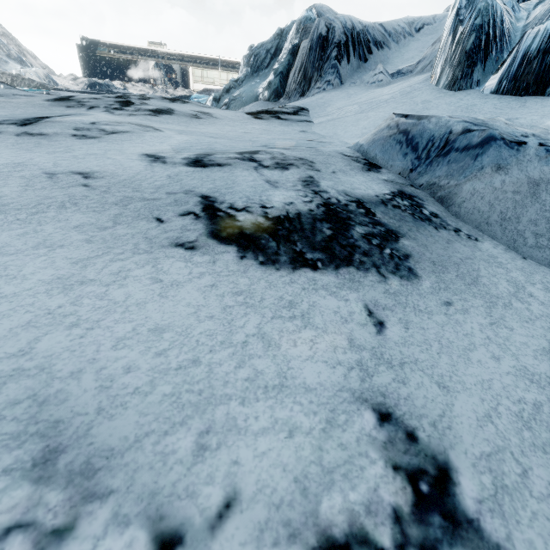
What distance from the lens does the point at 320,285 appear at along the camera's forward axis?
119 cm

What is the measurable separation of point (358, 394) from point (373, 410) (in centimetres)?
5

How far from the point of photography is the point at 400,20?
1152 cm

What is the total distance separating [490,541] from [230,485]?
566 mm

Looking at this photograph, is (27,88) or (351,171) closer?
(351,171)

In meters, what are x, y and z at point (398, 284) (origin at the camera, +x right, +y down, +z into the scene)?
(0.59, 0.05, 1.32)

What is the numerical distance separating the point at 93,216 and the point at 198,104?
7162mm

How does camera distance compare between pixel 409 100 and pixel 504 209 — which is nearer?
pixel 504 209

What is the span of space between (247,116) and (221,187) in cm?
565

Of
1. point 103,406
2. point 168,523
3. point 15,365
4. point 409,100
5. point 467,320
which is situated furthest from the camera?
point 409,100

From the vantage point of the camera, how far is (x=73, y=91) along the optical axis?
20281mm

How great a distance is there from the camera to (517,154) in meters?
2.31

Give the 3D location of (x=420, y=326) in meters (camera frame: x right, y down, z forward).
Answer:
(0.59, 0.21, 1.12)

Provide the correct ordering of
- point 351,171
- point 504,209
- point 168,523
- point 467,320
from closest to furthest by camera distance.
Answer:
1. point 168,523
2. point 467,320
3. point 504,209
4. point 351,171

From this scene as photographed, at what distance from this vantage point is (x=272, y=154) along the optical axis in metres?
2.69

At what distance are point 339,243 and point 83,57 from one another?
51374 millimetres

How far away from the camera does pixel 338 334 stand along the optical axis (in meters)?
0.99

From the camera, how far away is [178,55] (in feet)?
129

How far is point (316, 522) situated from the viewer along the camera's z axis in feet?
1.79

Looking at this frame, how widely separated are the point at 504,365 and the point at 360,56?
11779 mm

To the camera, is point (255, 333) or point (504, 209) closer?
point (255, 333)

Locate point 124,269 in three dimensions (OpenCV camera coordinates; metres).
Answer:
(-0.58, -0.02, 1.07)

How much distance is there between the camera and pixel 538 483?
708mm
